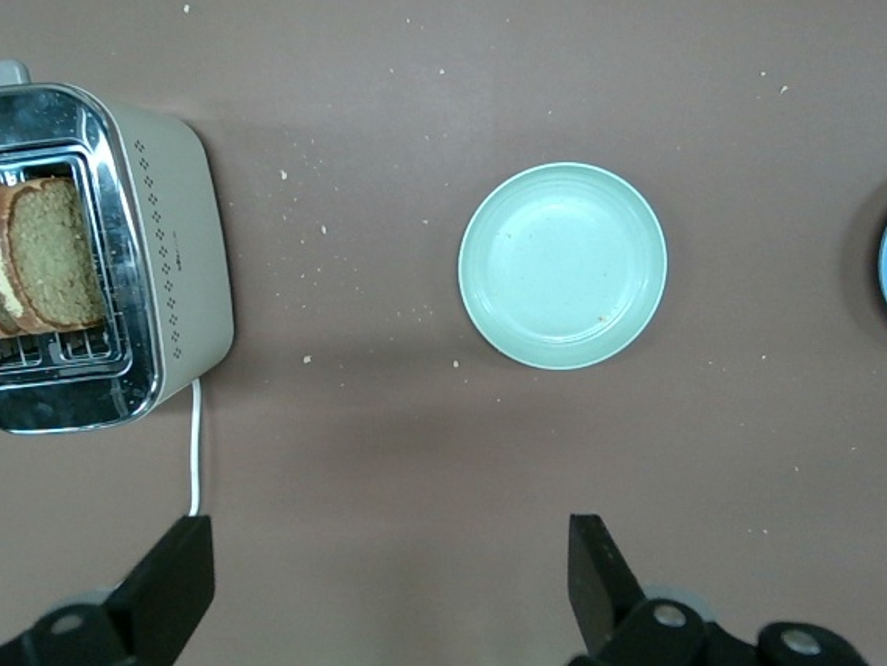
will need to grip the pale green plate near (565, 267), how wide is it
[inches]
7.8in

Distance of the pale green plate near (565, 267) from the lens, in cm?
59.3cm

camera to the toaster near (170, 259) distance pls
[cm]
46.5cm

